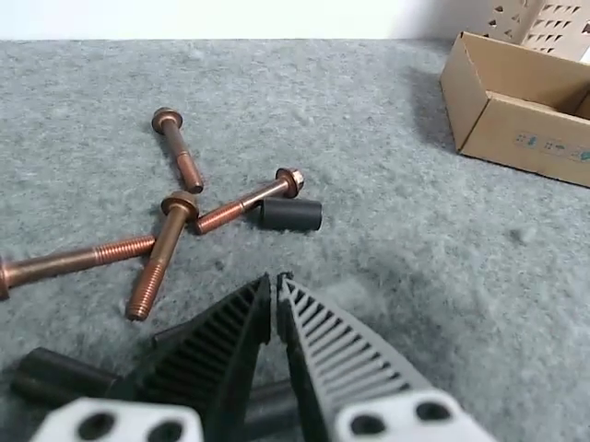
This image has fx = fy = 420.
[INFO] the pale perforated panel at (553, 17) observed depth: 44.9 cm
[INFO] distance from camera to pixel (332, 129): 33.5 cm
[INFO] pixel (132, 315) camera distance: 18.0 cm
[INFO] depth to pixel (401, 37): 52.6 cm
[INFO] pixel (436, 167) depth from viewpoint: 32.2 cm
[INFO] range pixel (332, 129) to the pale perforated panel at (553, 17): 31.2 cm
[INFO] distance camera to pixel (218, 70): 37.2 cm
